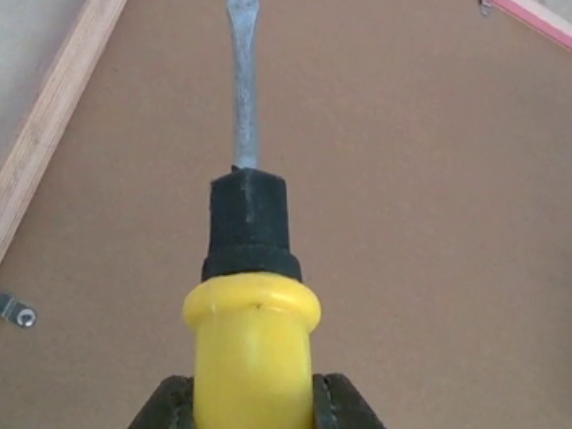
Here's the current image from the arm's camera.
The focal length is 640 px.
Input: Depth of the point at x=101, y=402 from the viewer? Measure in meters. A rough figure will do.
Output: 0.22 m
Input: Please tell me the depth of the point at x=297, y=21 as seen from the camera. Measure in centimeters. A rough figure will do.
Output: 34 cm
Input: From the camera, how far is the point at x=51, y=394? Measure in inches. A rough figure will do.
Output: 8 in
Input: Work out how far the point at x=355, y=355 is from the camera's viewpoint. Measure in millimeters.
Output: 273 mm
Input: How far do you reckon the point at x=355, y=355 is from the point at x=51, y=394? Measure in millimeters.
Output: 125 mm
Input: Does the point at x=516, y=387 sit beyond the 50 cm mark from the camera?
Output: No
